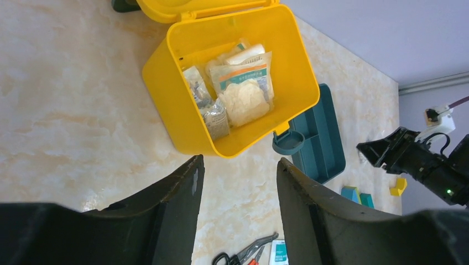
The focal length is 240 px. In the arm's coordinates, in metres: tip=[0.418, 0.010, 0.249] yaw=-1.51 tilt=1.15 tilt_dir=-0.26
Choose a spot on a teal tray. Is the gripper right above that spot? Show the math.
Teal tray: at (314, 150)
Where the gripper would land: (144, 170)
Gap right in the image ~ 0.372 m
Gap up in the image ~ 0.050 m
Image right, in the arm's axes = (cos(yaw), sin(yaw)) = (cos(-1.51), sin(-1.51)) = (0.061, -0.998)
Image up, in the arm's axes = (-sin(yaw), cos(yaw)) = (0.998, 0.061)
Move = gap right * image right + gap up * image up = 0.372 * (0.061, -0.998) + 0.050 * (0.998, 0.061) = (0.073, -0.368) m
New position = tip + move = (0.418, 0.010) + (0.073, -0.368) = (0.491, -0.358) m
Length of the move = sqrt(0.073**2 + (-0.368)**2) = 0.375 m
Lined up (within 0.02 m)? 0.375 >= 0.02, so no
